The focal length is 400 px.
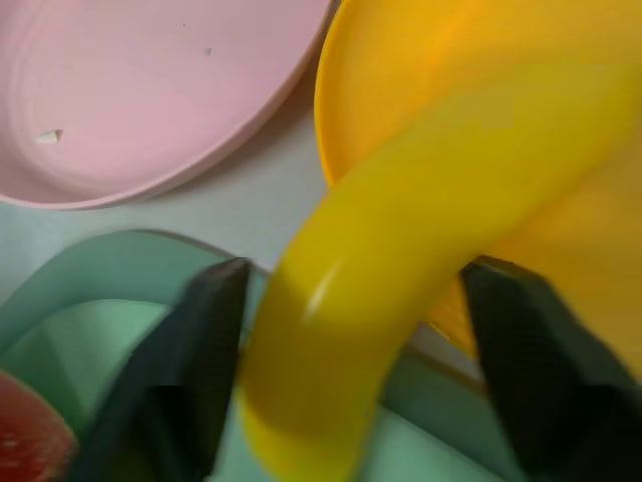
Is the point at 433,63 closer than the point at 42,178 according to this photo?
Yes

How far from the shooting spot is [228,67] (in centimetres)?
16.7

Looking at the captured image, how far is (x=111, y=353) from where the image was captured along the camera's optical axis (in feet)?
0.474

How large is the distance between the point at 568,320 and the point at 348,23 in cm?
12.1

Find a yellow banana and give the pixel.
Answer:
(402, 271)

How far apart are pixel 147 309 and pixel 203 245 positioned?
3.1 centimetres

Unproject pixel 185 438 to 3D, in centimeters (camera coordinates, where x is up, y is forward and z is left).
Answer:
(-3.3, 6.6, 2.2)

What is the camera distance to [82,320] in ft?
0.500

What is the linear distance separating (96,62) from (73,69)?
1.4 cm

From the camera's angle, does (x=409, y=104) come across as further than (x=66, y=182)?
No

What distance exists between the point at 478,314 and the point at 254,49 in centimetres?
13.6

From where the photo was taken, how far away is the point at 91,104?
18.8cm

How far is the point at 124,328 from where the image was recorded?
14.7 cm

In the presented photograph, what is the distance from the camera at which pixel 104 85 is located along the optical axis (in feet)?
0.621

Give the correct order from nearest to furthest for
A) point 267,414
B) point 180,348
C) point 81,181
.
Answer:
point 180,348, point 267,414, point 81,181

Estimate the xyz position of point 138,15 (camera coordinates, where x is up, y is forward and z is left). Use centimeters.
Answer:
(11.2, 19.5, 8.8)

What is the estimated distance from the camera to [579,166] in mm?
101

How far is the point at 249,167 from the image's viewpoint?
156 millimetres
